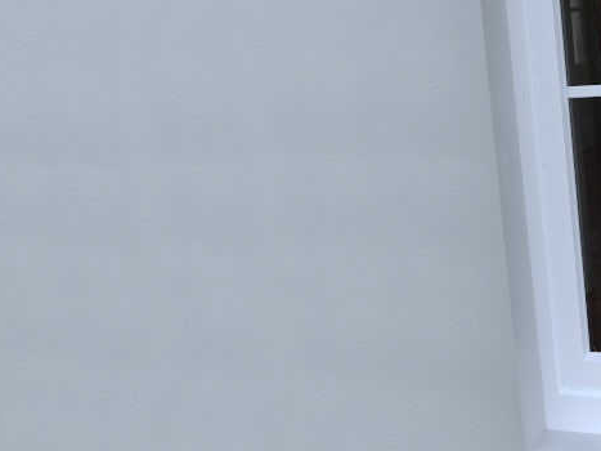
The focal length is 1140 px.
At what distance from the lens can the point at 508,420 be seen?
8.63ft

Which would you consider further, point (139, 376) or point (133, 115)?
point (139, 376)

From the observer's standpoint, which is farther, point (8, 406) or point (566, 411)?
point (8, 406)

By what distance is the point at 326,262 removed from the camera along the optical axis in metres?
2.79

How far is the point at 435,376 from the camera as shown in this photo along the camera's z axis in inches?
107

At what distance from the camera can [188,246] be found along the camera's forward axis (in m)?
3.01

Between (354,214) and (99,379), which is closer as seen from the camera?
(354,214)

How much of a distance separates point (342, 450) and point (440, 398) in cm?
33

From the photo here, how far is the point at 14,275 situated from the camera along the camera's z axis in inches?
133

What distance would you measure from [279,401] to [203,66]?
2.86 ft

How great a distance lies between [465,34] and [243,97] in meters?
0.61

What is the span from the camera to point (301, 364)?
2905 mm

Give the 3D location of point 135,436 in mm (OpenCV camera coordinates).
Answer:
(-452, 583, 3275)

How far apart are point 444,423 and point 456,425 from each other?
0.10 feet

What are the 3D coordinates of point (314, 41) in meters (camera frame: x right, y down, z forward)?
(0.03, -0.43, 2.65)

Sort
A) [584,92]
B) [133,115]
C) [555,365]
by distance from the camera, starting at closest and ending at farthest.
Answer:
[584,92], [555,365], [133,115]

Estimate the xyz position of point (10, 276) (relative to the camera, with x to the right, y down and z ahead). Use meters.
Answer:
(-0.82, 0.14, 3.38)

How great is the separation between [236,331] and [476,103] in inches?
36.6

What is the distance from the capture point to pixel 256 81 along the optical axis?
9.07 feet

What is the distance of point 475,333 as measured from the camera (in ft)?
8.59

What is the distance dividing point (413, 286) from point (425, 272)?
0.05 metres

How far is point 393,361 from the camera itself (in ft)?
9.04

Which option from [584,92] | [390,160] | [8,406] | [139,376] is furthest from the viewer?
[8,406]
